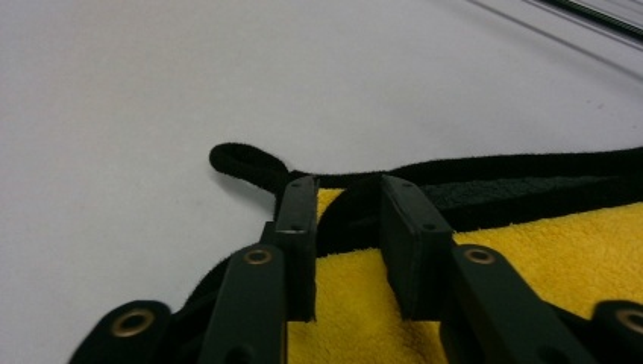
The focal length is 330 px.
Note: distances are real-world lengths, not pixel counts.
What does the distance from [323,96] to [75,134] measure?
0.383 feet

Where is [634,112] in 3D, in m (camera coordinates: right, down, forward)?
(0.140, -0.031, 0.146)

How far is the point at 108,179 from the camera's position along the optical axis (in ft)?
0.455

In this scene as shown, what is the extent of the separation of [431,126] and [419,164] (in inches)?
1.03

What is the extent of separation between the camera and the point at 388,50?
171 mm

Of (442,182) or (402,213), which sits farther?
(442,182)

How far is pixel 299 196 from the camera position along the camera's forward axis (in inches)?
3.45

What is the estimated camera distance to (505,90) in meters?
0.155

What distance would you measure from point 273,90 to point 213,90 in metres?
0.030

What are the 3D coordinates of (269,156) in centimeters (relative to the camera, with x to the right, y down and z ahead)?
(-2.2, -1.1, 14.0)

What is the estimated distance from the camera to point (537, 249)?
9.5cm

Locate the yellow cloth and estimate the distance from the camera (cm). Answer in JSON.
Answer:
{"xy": [546, 243], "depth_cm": 9.6}

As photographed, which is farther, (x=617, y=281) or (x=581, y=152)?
(x=581, y=152)

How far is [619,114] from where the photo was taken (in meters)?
0.146

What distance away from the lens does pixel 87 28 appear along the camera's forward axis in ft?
0.618

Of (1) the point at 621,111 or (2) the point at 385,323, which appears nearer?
(2) the point at 385,323

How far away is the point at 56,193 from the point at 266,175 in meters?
0.089

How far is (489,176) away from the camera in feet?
0.381
